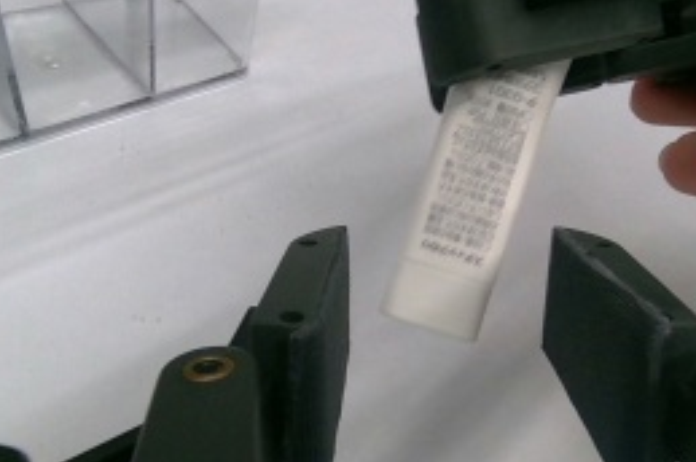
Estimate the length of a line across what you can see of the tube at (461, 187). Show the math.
Real span: about 1.7 cm
Opposite edges: (429, 177), (516, 206)
Apparent span = sqrt((516 - 429)^2 + (206 - 177)^2) = 92 px
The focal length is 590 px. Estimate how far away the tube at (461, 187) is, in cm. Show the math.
Depth = focal length * real span / apparent span = 590 * 1.7 / 92 = 10.9 cm
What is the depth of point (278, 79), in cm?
22.9
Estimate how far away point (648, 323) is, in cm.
7.8
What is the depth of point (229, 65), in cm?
21.4
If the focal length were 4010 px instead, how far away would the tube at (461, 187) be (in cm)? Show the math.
Depth = focal length * real span / apparent span = 4010 * 1.7 / 92 = 74.1 cm
